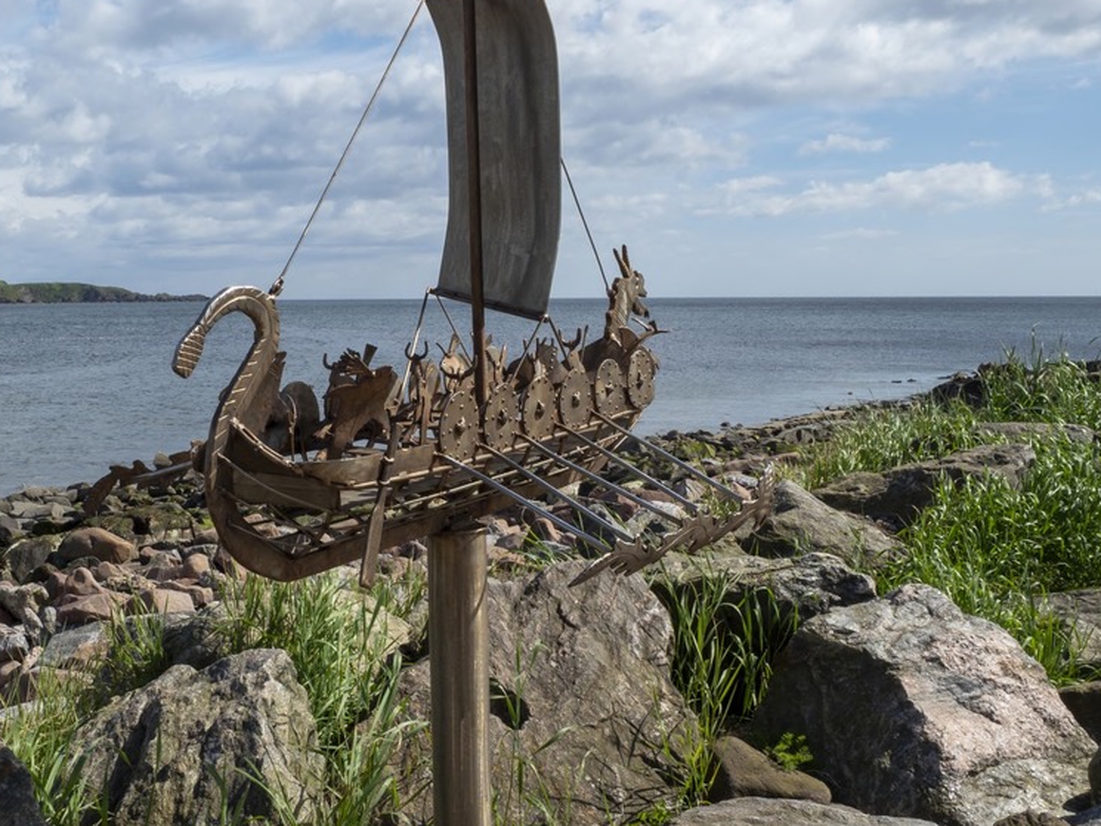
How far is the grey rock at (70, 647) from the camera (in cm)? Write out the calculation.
Edge pixels: (39, 657), (110, 638)
Physical span ≈ 40.6 cm
Span in pixels = √((110 − 39)² + (657 − 638)²) = 73 px
Focal length ≈ 1390 px
Depth = focal length × physical span ÷ span in pixels = 1390 × 40.6 ÷ 73 = 773.1 cm
